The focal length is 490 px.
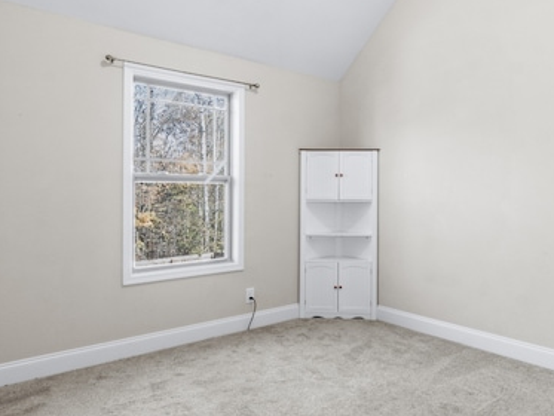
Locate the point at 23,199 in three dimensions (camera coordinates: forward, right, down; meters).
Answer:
(3.18, -1.57, -0.05)

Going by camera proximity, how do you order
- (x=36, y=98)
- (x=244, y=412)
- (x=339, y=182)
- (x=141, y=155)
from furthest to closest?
1. (x=339, y=182)
2. (x=141, y=155)
3. (x=36, y=98)
4. (x=244, y=412)

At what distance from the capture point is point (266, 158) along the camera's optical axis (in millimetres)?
4400

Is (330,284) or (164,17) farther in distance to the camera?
(330,284)

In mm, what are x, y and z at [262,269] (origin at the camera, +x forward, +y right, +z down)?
(4413, -124, 552)

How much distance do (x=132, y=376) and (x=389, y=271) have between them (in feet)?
7.75

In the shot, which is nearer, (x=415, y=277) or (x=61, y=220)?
(x=61, y=220)

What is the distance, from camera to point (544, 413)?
2578 millimetres

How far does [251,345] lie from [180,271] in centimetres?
81

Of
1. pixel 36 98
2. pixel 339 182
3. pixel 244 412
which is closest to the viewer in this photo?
pixel 244 412

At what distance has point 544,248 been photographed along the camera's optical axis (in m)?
3.29

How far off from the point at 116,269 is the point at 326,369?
163 centimetres

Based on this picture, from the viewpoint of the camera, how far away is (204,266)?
13.4ft

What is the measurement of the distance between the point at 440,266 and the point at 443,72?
5.31 ft

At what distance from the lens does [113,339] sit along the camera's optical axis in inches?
141

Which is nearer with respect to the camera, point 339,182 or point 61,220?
point 61,220

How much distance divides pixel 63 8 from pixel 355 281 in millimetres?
3183

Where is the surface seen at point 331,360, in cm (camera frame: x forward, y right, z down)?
(349, 40, 109)

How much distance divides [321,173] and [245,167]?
0.75 m

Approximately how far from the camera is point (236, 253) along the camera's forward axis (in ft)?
14.0

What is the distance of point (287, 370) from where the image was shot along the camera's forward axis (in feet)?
10.8

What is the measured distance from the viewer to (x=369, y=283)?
4539 mm

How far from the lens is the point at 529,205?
11.0 feet
